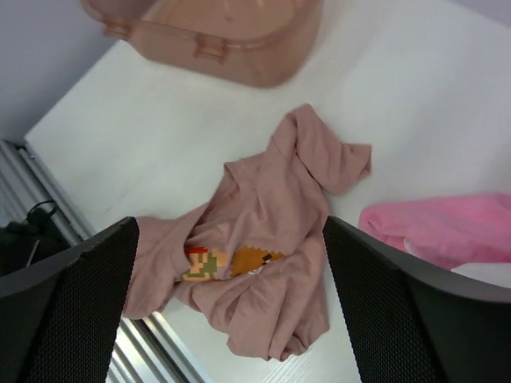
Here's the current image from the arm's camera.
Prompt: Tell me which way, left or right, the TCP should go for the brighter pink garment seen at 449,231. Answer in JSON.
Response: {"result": "right"}

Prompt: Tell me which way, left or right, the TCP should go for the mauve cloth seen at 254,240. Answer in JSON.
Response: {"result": "right"}

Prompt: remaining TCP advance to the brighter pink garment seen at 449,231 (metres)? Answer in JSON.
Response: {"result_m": 0.132}

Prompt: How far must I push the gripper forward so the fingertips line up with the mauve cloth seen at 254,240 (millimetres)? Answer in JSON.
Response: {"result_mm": 160}

